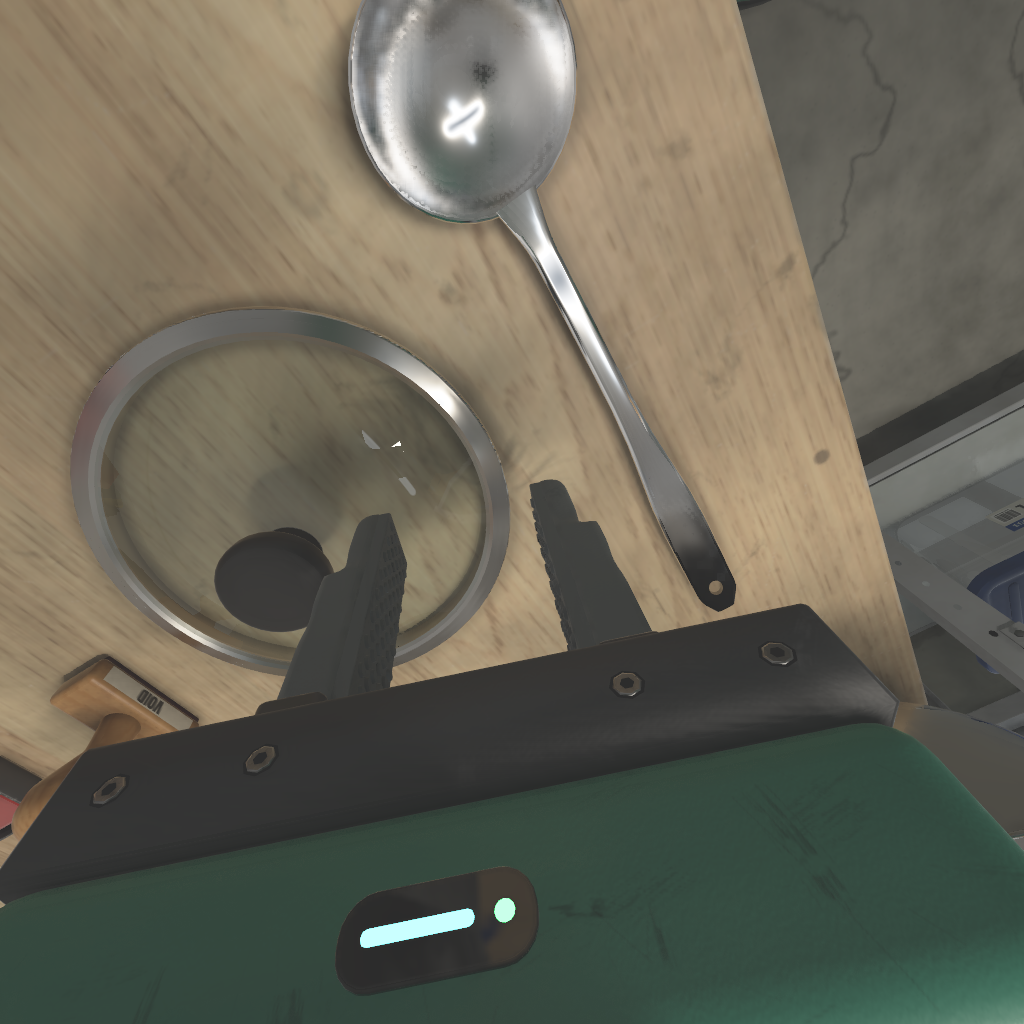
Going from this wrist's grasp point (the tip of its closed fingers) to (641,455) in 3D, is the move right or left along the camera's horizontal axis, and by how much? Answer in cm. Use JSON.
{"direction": "right", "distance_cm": 7.1}

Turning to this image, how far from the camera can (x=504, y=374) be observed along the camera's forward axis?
0.214 m

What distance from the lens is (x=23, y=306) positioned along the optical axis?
186mm

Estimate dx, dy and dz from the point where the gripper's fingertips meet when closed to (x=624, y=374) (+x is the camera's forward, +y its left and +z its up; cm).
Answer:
(5.5, -6.2, 6.2)

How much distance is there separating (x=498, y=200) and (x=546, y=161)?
0.064 ft

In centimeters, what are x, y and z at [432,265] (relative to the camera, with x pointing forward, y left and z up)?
(19.3, 3.0, 9.2)

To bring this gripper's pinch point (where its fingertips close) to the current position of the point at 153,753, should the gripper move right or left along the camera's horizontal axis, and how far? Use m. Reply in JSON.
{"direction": "left", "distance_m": 0.037}

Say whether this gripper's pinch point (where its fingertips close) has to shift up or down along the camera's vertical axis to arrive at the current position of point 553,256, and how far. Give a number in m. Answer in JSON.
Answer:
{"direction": "up", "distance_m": 0.094}

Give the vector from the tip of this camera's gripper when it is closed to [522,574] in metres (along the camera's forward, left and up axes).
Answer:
(0.098, -0.020, -0.028)

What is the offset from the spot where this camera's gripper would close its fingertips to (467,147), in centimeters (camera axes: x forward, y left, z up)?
(1.2, 0.1, 12.7)

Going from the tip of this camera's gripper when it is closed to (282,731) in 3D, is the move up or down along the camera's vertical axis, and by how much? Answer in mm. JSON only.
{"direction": "down", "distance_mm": 27}

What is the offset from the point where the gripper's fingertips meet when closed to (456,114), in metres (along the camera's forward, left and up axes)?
(0.007, 0.004, 0.135)

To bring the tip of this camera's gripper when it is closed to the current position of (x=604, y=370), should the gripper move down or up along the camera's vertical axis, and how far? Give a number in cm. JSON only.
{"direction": "up", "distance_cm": 6.0}

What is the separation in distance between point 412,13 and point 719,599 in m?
0.270

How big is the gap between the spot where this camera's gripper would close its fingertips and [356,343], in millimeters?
83

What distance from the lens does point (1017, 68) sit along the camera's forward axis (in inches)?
37.15

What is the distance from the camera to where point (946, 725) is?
246 mm

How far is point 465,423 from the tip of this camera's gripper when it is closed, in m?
0.060

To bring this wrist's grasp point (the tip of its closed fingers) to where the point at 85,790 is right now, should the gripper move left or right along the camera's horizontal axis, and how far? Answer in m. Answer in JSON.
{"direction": "left", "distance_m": 0.044}
